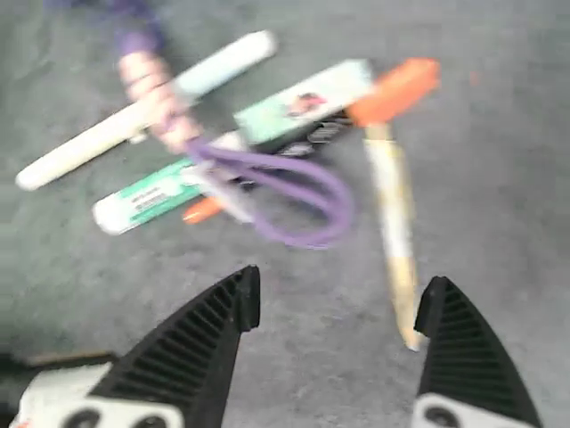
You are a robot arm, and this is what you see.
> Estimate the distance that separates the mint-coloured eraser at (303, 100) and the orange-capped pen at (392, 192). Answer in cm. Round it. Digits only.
7
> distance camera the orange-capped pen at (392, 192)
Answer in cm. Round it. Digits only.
21
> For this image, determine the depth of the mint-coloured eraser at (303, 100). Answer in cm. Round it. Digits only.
19
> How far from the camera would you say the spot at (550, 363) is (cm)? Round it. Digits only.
27
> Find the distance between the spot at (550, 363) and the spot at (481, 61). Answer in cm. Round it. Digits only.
20
